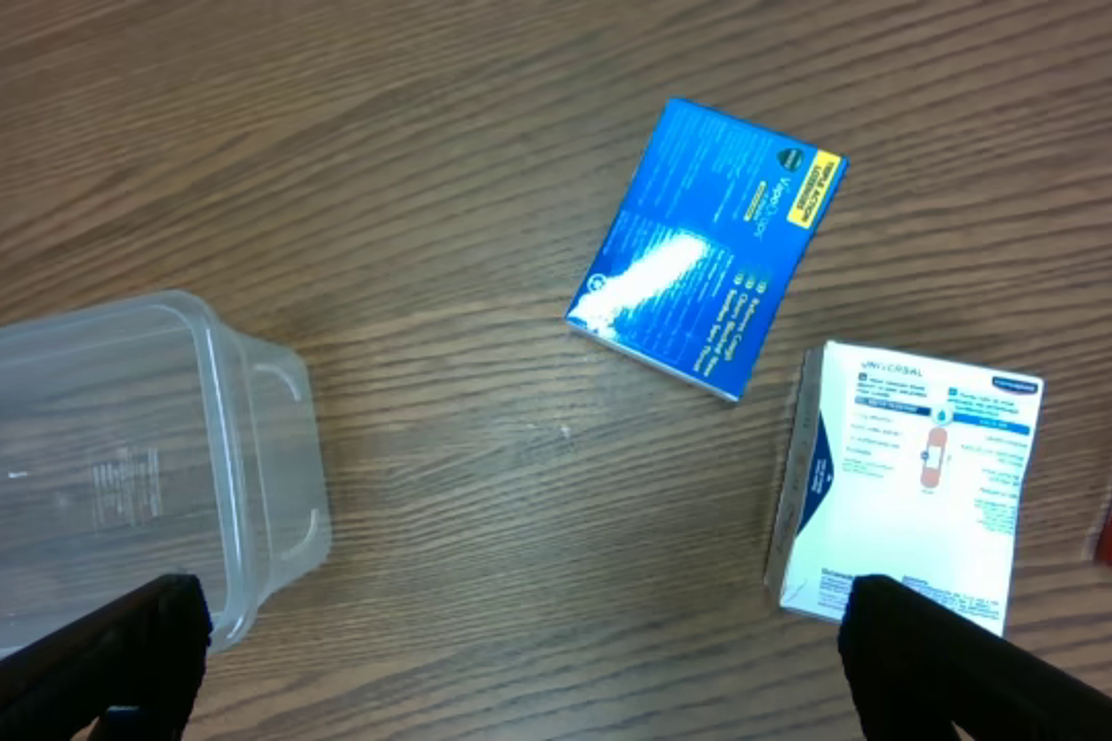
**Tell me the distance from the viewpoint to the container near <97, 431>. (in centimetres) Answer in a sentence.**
The z-distance from the camera to the container near <97, 431> is 35.7 centimetres.

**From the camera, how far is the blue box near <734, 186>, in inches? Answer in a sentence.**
The distance between the lens and the blue box near <734, 186> is 11.3 inches.

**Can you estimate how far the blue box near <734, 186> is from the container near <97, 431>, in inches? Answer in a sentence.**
A string stretched from the container near <97, 431> to the blue box near <734, 186> would measure 13.6 inches.

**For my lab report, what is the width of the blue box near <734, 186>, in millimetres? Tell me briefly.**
For the blue box near <734, 186>, the width is 77 millimetres.

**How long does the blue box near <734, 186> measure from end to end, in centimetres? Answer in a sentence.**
Tip to tip, the blue box near <734, 186> measures about 11.1 centimetres.

